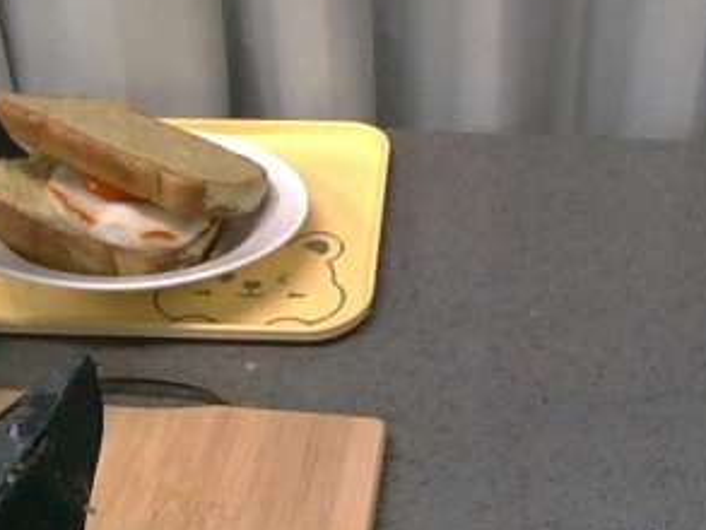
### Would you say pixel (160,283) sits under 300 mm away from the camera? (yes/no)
No

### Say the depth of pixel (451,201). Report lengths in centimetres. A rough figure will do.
64 cm or so.

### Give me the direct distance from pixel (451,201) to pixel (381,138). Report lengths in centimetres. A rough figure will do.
I'd say 8 cm.

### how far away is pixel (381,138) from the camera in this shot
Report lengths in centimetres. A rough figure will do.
About 68 cm.

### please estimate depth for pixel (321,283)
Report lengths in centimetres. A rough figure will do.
56 cm from the camera.

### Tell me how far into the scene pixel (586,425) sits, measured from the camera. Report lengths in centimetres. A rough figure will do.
Close to 46 cm.

